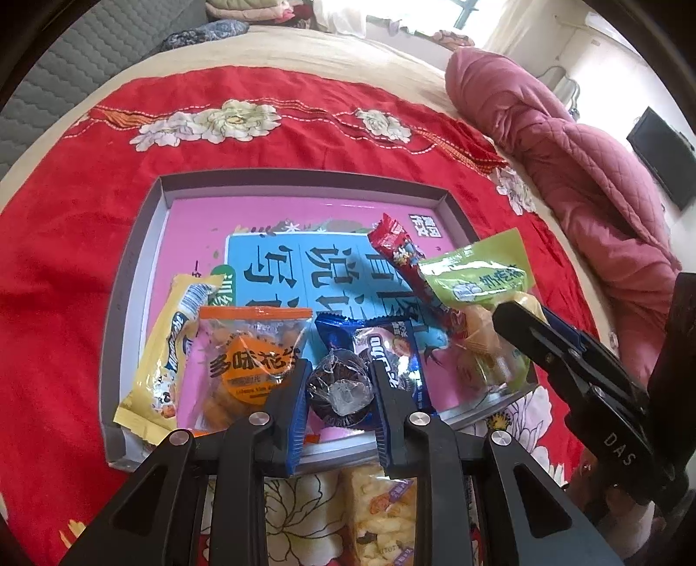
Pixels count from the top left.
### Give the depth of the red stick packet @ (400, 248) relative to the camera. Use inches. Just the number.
7.1

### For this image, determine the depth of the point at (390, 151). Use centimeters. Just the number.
32.3

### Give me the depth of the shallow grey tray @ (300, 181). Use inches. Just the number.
9.0

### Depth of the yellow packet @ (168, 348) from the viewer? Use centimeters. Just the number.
11.7

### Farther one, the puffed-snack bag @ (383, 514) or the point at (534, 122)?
point at (534, 122)

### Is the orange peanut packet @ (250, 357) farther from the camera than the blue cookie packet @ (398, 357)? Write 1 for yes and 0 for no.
0

